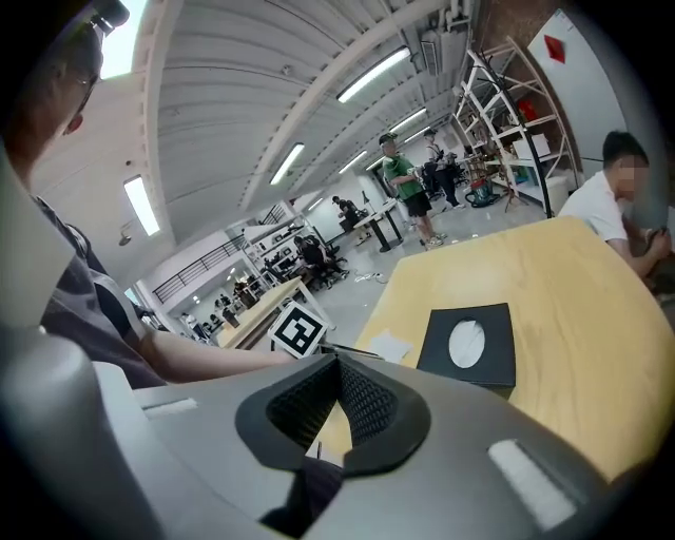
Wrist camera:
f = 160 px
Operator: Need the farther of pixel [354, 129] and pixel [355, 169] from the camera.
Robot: Pixel [355, 169]
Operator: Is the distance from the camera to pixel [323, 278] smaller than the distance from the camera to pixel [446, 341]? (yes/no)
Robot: No
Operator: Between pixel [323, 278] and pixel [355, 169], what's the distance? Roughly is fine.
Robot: About 3.8 meters
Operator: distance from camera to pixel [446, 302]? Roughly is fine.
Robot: About 0.3 meters
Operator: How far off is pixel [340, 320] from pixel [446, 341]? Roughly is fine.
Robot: About 1.9 meters
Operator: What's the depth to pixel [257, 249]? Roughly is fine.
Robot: About 3.7 meters
